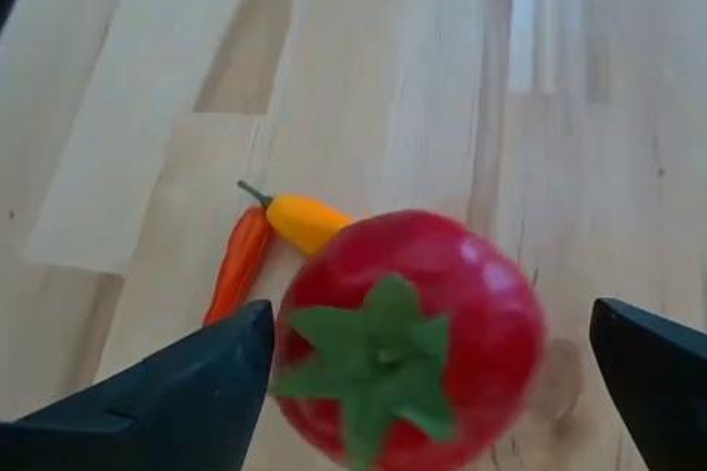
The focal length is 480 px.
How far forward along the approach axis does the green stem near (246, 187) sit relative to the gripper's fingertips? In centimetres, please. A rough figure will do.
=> 8 cm.
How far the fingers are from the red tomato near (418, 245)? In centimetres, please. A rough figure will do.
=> 2 cm.
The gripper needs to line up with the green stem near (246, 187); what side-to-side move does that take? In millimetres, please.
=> 66 mm left.
